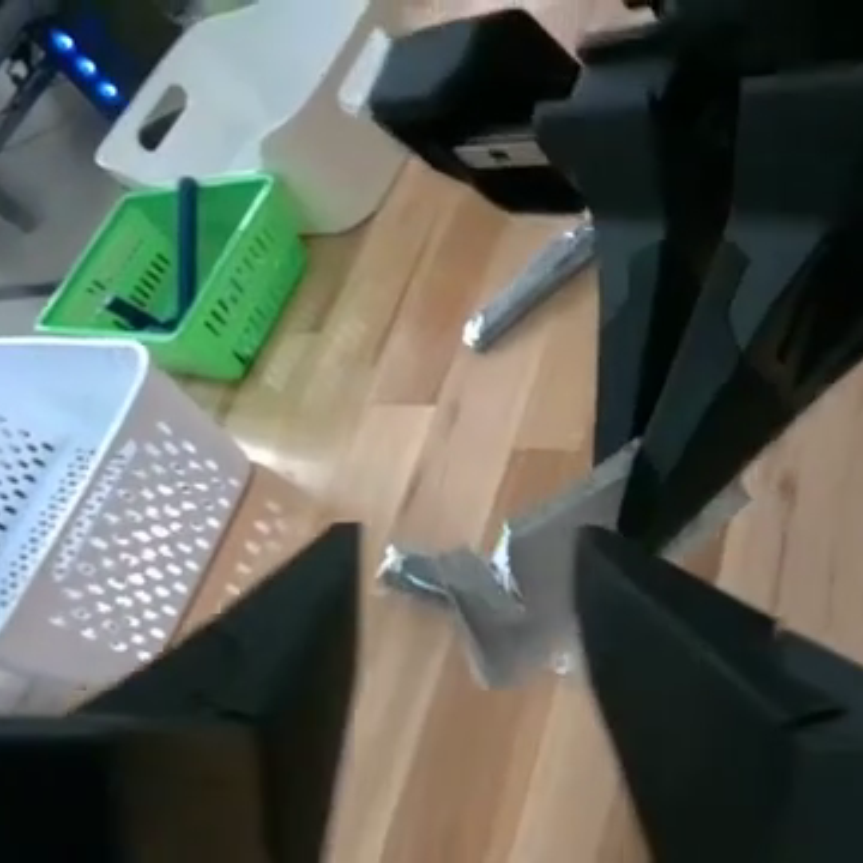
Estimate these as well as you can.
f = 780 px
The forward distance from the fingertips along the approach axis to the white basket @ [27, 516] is 324 millimetres.
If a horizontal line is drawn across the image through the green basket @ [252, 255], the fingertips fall below it.
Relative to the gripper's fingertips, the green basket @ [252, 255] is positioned 89 millimetres to the left, 6 millimetres up and 328 millimetres forward.
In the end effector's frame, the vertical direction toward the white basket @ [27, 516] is down.
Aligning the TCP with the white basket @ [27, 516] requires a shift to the left.
